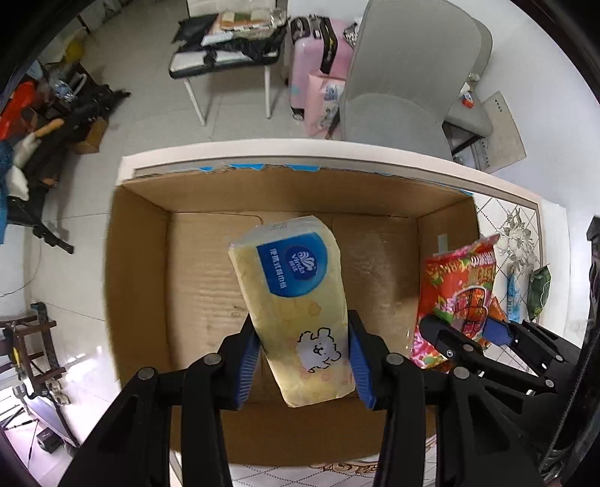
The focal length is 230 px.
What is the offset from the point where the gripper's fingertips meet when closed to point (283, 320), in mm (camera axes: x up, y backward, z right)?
(7, 36, -8)

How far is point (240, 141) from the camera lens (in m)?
0.273

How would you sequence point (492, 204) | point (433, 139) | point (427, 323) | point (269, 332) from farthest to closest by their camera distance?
point (433, 139) > point (492, 204) > point (427, 323) > point (269, 332)

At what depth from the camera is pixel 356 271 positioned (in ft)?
0.886

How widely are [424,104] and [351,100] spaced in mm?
282

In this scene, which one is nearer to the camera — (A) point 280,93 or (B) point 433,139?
(B) point 433,139

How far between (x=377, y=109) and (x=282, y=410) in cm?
81.0

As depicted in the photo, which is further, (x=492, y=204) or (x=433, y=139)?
(x=433, y=139)

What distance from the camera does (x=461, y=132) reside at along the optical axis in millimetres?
858

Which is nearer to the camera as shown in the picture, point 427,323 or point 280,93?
point 427,323

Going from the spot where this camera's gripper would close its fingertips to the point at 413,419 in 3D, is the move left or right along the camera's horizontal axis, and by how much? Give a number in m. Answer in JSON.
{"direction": "right", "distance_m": 0.031}

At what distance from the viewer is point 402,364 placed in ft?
0.229

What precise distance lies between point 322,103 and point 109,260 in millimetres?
905

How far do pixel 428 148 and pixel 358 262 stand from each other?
625 millimetres

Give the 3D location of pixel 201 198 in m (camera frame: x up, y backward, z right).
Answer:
(0.057, -0.212, -0.101)

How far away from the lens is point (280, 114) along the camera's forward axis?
1.033 meters

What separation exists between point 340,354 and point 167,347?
240 mm

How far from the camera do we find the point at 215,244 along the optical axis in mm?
256

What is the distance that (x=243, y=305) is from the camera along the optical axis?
25.6cm

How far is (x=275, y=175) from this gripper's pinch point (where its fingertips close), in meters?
0.105

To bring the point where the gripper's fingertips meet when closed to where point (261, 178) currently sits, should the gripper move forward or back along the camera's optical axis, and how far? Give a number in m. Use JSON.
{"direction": "forward", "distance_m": 0.042}

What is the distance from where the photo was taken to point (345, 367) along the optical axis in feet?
0.345

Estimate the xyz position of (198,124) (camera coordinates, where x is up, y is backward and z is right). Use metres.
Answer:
(0.698, -0.993, -0.552)

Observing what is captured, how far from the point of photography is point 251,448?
0.161 metres

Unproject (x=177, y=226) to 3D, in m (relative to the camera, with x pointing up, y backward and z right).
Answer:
(0.035, -0.253, -0.152)

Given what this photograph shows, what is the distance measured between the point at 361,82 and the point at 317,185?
0.627 meters

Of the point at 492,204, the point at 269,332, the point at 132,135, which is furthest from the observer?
the point at 132,135
